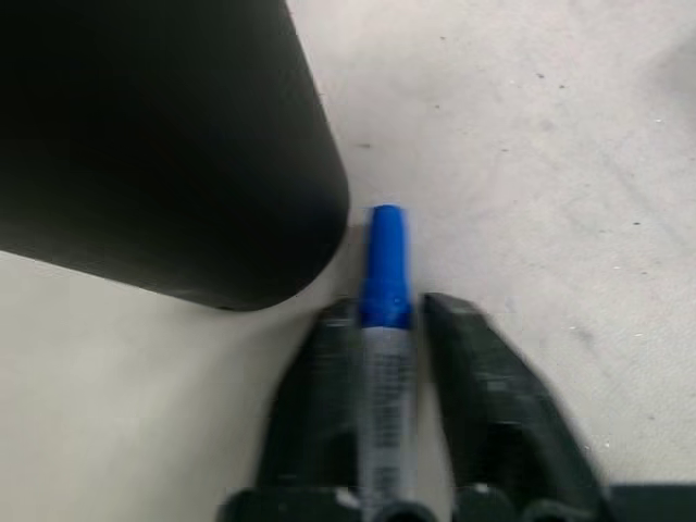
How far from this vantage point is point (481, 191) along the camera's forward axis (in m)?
0.121

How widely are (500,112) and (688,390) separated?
0.087 m

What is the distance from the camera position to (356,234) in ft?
0.407

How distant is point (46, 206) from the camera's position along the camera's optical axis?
2.22 inches

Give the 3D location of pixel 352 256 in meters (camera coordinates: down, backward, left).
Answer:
(-0.002, -0.122, -0.001)

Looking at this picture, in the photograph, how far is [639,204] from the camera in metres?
0.110

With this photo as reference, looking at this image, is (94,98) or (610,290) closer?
(94,98)

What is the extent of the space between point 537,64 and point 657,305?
0.256 ft

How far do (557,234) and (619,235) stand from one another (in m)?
0.016

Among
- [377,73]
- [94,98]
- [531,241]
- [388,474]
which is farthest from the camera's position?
[377,73]

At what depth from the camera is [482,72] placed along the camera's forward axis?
0.436 ft

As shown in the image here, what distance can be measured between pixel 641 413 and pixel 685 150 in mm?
70

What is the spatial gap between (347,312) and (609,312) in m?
0.066

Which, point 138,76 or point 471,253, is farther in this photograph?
point 471,253

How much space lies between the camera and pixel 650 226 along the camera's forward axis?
108 millimetres

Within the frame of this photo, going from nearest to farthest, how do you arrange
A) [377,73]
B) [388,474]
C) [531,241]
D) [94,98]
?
[94,98] → [388,474] → [531,241] → [377,73]

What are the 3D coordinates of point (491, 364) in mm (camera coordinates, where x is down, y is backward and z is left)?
(17, -72, -24)

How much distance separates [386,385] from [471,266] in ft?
0.140

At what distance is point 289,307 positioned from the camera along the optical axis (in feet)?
0.393

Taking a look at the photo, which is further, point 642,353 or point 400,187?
point 400,187

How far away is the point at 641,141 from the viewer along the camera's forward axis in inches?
4.54

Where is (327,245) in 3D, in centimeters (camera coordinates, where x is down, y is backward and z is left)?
(-0.5, -11.6, 0.5)

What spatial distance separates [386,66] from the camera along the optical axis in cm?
14.1
